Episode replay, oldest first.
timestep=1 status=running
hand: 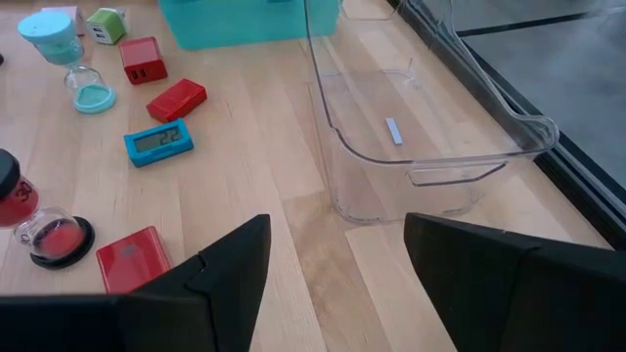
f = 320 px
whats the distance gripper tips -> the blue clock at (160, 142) 11 inches
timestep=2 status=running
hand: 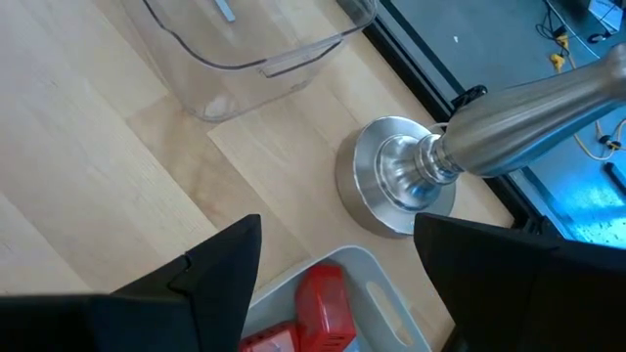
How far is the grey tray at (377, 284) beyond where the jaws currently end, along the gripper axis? 4 inches
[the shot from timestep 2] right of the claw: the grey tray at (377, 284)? Yes
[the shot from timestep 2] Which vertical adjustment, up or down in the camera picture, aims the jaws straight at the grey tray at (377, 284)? Down
